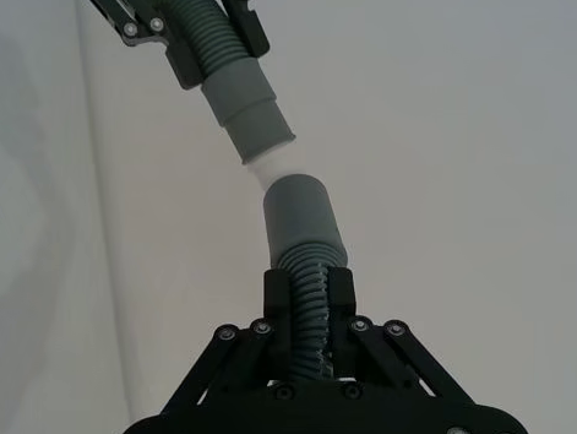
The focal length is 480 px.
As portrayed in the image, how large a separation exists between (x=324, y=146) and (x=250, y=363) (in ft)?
1.067

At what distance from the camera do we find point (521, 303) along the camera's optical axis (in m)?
0.389

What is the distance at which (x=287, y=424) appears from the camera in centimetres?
10.4

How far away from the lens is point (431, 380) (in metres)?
0.130

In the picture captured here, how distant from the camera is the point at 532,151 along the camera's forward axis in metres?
0.417

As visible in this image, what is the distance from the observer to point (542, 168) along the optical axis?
1.355ft

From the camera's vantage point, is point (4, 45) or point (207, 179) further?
point (207, 179)

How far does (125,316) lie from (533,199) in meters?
0.345

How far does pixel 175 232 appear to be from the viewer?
423mm

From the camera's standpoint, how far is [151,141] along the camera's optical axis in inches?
16.91

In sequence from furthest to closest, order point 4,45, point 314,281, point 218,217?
point 218,217 → point 4,45 → point 314,281

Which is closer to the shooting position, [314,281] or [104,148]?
[314,281]

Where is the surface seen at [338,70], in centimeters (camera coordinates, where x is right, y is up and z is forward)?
(4.7, 13.8, 45.5)

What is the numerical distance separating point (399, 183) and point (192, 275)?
0.198 m

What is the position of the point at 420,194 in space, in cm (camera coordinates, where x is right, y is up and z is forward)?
(11.4, 1.9, 41.5)

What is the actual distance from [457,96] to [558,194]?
12.1 centimetres

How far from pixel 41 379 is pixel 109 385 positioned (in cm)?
5.5

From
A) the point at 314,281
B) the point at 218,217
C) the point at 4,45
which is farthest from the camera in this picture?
the point at 218,217

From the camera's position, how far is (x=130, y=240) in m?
0.375

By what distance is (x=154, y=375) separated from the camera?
354 millimetres

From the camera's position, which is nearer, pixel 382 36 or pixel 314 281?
pixel 314 281

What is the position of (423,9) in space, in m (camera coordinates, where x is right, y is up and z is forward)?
(0.128, 0.197, 0.457)

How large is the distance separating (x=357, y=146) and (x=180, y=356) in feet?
0.772
